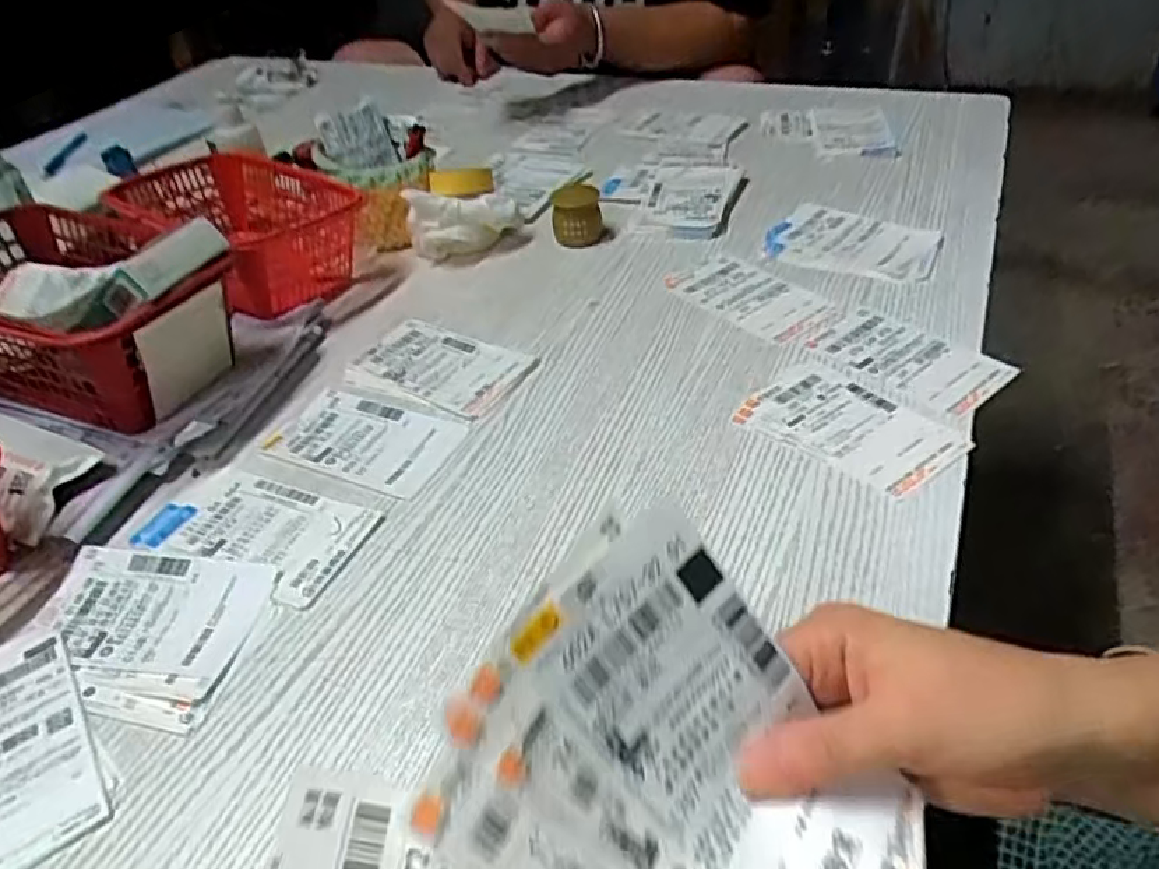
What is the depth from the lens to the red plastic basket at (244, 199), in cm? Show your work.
Edges: (105, 193), (354, 269)
Real span across the view ≈ 23.7 cm
Apparent span = √((354 - 105)² + (269 - 193)²) = 260 px
Focal length ≈ 820 px
Distance from the camera = focal length · real span / apparent span = 820 · 23.7 / 260 = 74.7 cm
